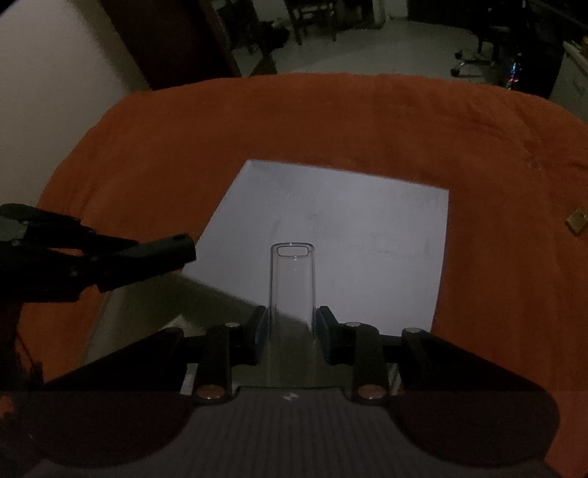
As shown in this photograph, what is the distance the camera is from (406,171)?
1.440 ft

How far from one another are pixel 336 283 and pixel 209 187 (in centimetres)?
33.6

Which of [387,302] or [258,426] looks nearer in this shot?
[258,426]

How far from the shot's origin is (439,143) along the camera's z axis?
451 mm

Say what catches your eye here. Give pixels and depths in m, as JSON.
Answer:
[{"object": "plain white sheet", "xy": [352, 228], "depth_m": 0.381}, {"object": "orange cloth", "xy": [367, 121], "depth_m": 0.522}]

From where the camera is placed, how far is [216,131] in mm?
630

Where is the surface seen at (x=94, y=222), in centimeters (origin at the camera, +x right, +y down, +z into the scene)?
(-53.8, -7.4, 59.5)

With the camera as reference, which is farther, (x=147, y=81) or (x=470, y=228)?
(x=147, y=81)

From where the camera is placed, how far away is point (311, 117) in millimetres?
569

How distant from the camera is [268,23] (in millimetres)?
1942

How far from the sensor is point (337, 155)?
0.493 m

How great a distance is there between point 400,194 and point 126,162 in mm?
758

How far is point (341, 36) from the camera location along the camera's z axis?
186.7 cm

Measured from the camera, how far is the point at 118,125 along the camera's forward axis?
86.5 centimetres

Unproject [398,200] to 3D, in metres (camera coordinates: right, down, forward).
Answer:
(0.153, -0.074, 0.385)

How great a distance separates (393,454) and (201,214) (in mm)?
511

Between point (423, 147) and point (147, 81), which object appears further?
point (147, 81)

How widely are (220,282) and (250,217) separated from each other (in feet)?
0.382
